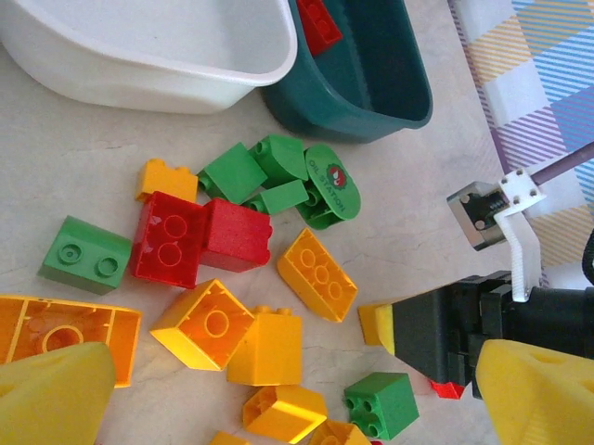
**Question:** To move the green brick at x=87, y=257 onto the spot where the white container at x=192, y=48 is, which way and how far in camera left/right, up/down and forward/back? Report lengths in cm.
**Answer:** right 1.9, then up 14.1, then forward 10.0

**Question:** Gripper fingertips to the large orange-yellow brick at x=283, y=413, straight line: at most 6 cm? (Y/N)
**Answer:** N

